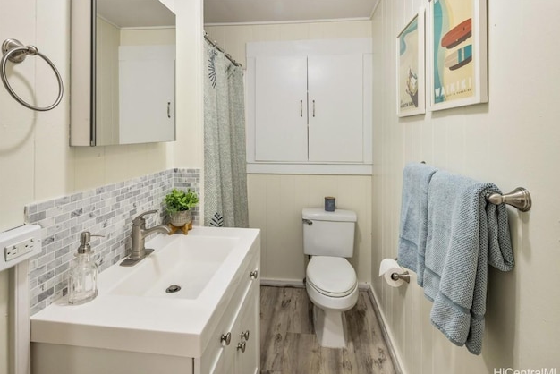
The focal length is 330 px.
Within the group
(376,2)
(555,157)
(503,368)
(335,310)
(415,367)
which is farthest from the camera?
(376,2)

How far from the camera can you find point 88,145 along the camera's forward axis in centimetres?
103

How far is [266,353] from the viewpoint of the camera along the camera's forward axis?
2.02 m

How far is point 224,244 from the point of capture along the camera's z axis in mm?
1522

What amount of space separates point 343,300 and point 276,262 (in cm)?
108

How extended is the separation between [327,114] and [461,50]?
1.73 metres

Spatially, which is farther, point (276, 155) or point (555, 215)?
point (276, 155)

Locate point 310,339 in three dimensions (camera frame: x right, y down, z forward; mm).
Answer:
(204, 1010, 2161)

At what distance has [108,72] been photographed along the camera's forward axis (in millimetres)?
1138

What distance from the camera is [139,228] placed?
1.32 metres

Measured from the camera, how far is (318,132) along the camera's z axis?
9.20 feet

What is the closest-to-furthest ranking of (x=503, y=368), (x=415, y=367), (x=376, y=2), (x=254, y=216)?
(x=503, y=368) < (x=415, y=367) < (x=376, y=2) < (x=254, y=216)

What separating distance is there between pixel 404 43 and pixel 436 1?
0.43 m

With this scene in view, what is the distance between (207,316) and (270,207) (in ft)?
6.81

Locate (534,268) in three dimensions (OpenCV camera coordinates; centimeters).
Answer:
(59, 19, 76)

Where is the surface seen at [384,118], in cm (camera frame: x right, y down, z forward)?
(73, -48, 229)

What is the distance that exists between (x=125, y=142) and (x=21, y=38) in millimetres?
469

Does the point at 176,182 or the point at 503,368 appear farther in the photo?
the point at 176,182

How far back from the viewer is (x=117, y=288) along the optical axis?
3.61 feet

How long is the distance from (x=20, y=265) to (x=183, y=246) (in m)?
0.75

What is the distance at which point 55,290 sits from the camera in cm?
96

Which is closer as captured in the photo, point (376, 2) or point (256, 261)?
point (256, 261)

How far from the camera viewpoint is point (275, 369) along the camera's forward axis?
74.0 inches
